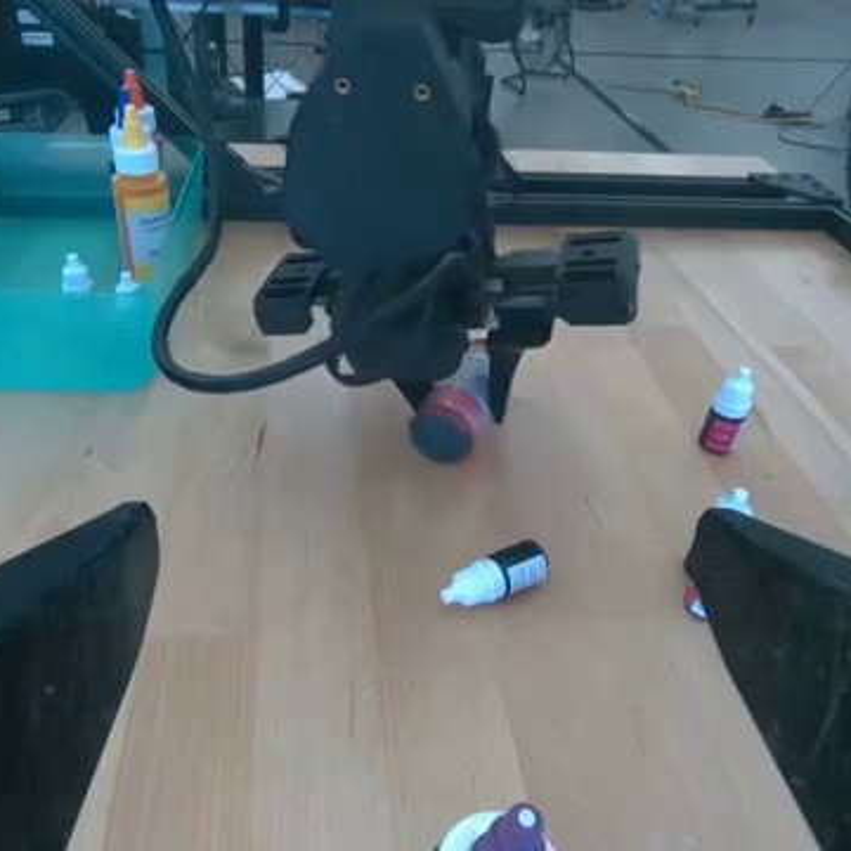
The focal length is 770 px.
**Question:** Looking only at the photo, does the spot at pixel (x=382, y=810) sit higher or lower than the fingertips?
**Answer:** Lower

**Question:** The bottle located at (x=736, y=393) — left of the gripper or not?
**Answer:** Nope

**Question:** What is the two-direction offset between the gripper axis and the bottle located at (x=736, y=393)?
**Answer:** 18.8 centimetres to the right, 7.2 centimetres down

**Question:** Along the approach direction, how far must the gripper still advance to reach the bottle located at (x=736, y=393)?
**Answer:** 28.3 centimetres

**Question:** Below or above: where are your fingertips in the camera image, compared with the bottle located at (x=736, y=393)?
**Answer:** Below

